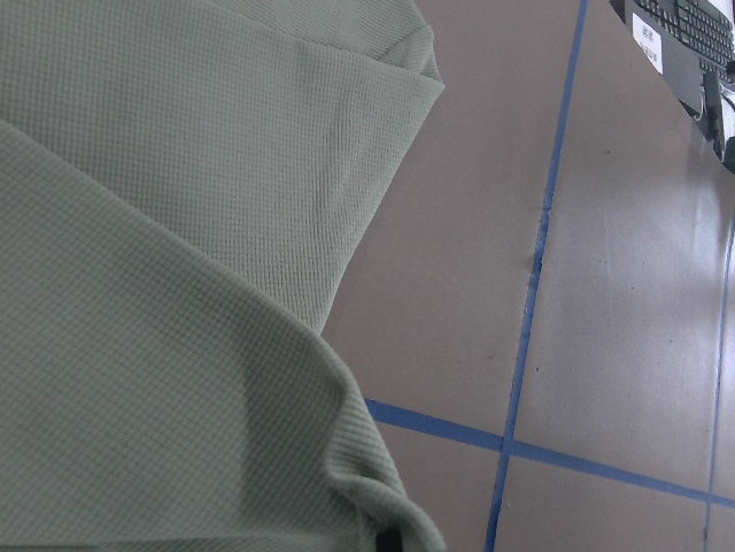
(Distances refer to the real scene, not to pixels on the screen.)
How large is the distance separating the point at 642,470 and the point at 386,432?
0.330 m

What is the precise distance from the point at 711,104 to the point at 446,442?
72.2 cm

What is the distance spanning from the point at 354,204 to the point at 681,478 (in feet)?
1.624

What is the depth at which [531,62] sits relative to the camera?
39.6 centimetres

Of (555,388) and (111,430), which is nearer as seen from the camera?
(111,430)

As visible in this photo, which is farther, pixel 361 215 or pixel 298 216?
pixel 361 215

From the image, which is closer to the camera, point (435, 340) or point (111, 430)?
point (111, 430)

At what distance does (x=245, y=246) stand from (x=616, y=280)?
14.25 inches

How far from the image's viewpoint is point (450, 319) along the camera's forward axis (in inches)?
12.83

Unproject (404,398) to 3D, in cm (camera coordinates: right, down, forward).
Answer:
(2.0, 6.6, 29.8)

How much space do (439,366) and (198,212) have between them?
16.8 cm

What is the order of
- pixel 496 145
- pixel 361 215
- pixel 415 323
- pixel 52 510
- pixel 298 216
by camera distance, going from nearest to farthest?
pixel 52 510, pixel 298 216, pixel 361 215, pixel 415 323, pixel 496 145

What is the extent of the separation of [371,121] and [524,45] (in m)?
0.177

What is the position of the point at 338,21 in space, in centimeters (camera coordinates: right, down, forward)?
(-1.6, -13.4, 27.8)

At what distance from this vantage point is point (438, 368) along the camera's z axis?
0.317 metres

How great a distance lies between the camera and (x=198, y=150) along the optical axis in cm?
22.3

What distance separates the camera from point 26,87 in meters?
0.184

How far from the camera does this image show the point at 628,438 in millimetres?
476

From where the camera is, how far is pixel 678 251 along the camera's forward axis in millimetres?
569

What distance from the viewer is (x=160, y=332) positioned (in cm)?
19.6

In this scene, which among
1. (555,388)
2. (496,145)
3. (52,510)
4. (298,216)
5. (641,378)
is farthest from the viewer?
(641,378)

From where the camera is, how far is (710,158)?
2.127 feet

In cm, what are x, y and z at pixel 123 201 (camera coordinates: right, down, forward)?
(-9.1, -2.9, 19.8)
